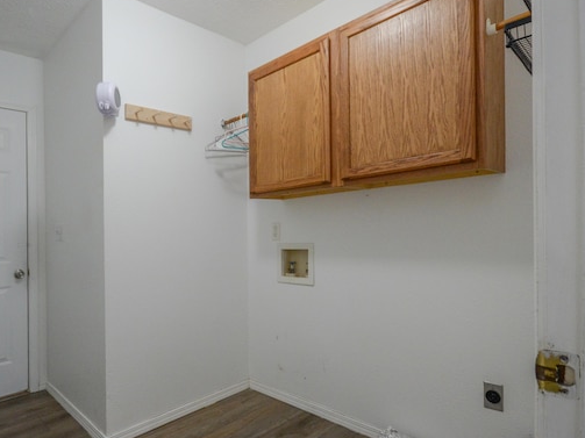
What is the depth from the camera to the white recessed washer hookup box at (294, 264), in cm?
248.2
